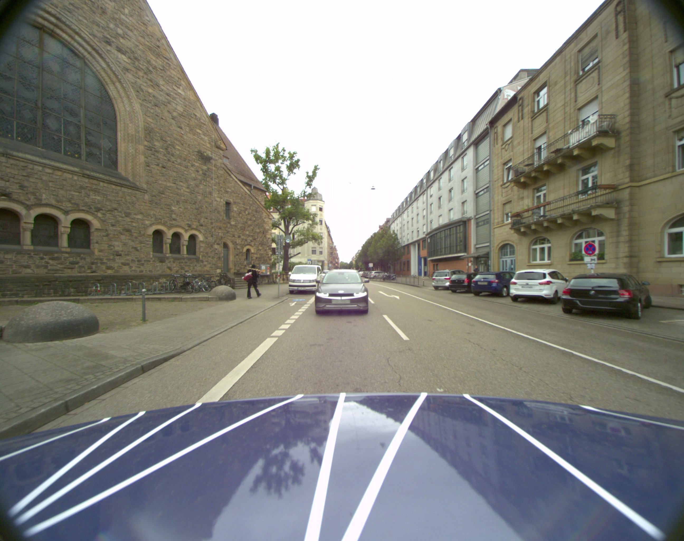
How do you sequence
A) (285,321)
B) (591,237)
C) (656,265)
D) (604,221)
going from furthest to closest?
(591,237) > (604,221) > (656,265) > (285,321)

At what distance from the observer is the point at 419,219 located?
4666 centimetres

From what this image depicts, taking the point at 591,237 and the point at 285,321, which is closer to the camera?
the point at 285,321

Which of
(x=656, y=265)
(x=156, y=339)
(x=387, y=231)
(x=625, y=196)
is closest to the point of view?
(x=156, y=339)

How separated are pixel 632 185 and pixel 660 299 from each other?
5.60 metres

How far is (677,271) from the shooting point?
34.0 ft

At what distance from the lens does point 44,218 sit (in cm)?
1042

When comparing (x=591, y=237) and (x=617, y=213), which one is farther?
(x=591, y=237)

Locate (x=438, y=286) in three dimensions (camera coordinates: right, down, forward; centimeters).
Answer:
(770, 109, 1941)

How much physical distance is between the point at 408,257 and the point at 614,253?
136 ft

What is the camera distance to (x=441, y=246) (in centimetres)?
3341

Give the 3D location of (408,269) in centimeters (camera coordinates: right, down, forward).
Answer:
(1489, -93, 5455)

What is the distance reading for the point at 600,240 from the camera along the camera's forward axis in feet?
43.8

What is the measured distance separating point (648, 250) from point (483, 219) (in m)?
15.0

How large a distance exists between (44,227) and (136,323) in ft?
27.0

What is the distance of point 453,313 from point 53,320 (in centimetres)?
1136

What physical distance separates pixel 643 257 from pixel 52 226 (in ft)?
89.8

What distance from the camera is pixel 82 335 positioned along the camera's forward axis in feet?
16.9

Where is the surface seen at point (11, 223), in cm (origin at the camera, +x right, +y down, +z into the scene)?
(-1337, -200, 969)

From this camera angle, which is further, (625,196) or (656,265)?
(625,196)

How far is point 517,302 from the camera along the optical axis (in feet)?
38.7

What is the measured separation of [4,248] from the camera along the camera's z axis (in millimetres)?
9497

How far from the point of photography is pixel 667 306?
9.39 m
